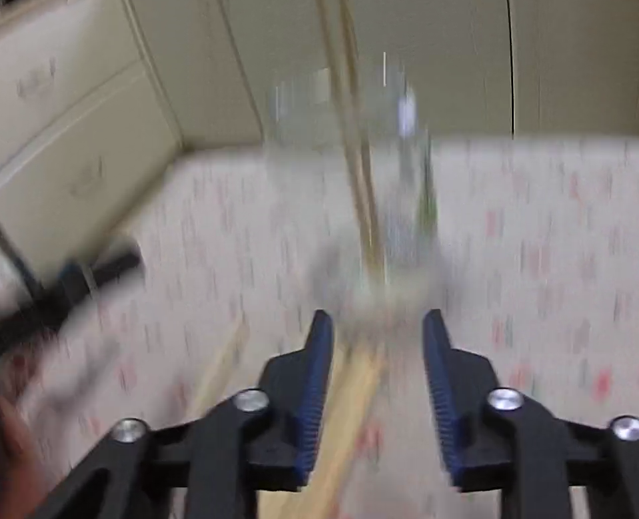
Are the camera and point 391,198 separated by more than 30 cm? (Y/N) N
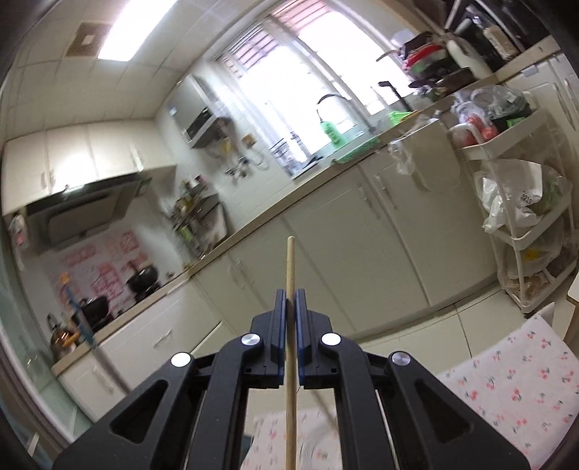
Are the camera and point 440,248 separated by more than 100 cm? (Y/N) N
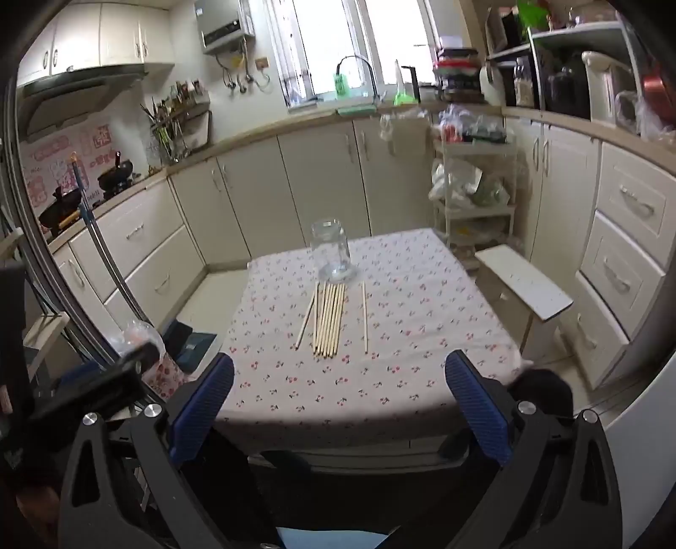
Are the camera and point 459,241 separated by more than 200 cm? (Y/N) N
